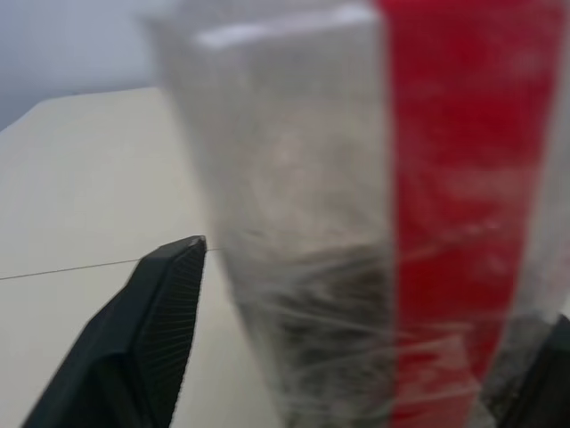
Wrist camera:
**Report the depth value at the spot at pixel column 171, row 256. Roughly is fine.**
7 centimetres

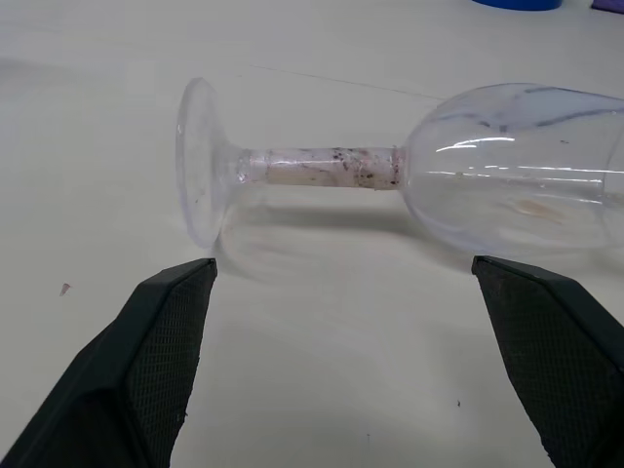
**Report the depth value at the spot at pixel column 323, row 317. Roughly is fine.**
16 centimetres

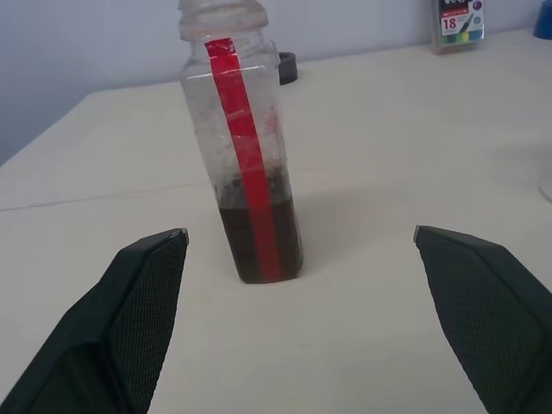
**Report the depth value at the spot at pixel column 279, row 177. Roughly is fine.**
19 centimetres

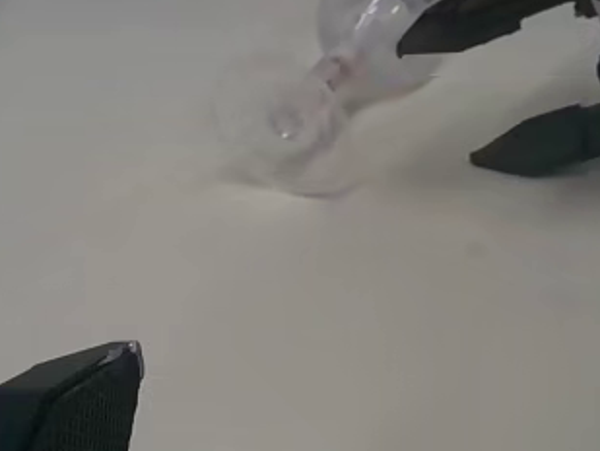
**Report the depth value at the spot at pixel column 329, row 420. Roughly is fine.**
25 centimetres

